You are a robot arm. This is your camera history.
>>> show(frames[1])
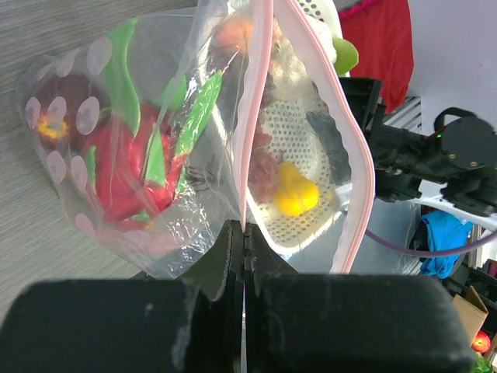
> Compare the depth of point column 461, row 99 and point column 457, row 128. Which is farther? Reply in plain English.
In this photo, of point column 461, row 99 and point column 457, row 128, the more distant one is point column 461, row 99.
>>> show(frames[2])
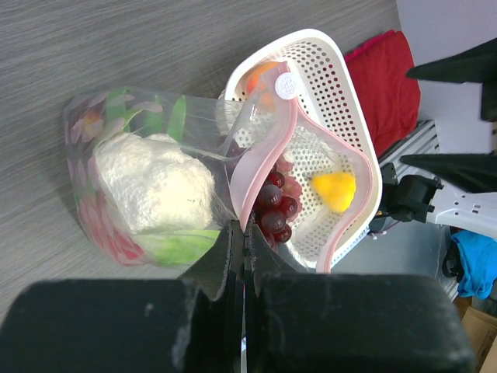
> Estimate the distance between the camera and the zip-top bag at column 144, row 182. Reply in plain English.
The zip-top bag at column 144, row 182 lies at roughly 8.4 in from the camera.
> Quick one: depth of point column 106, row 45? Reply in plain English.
The camera sees point column 106, row 45 at a depth of 15.2 in.
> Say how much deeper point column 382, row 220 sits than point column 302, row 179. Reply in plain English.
In this image, point column 382, row 220 is behind point column 302, row 179 by roughly 5.7 in.
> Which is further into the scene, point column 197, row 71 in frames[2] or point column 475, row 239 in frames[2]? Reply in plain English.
Of point column 197, row 71 in frames[2] and point column 475, row 239 in frames[2], the more distant from the viewpoint is point column 475, row 239 in frames[2].
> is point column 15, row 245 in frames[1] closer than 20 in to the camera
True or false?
True
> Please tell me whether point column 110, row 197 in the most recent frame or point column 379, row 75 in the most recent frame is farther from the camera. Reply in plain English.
Between point column 110, row 197 in the most recent frame and point column 379, row 75 in the most recent frame, the object deeper in the scene is point column 379, row 75 in the most recent frame.
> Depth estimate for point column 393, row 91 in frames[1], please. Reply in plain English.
In camera coordinates, point column 393, row 91 in frames[1] has a depth of 25.0 in.
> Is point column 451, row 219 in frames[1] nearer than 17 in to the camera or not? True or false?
False
